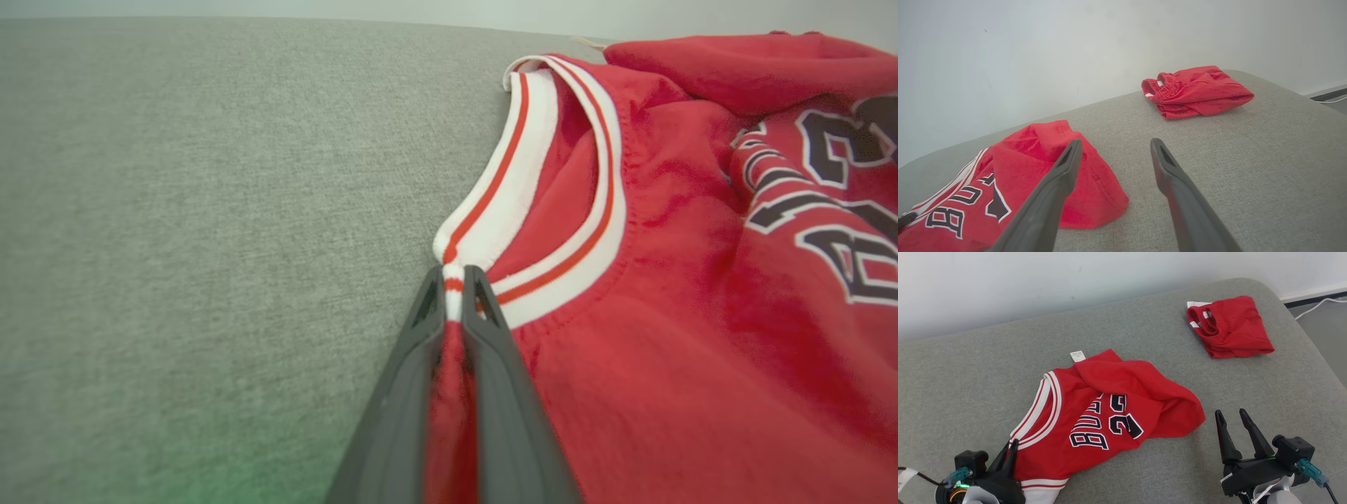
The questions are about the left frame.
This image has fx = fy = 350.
- the garment located at (666, 279) depth from viewpoint: 10.8 cm
- the spot at pixel (362, 278) range from camera: 9.4 cm
- d_depth(the spot at pixel (739, 364), the spot at pixel (80, 429)): 2.7 cm
- farthest of the spot at pixel (329, 89) and the spot at pixel (139, 287): the spot at pixel (329, 89)
- farther of the spot at pixel (727, 260) and the spot at pixel (177, 272): the spot at pixel (727, 260)
- true distance the spot at pixel (739, 364) to the garment located at (666, 279): 3.0 cm
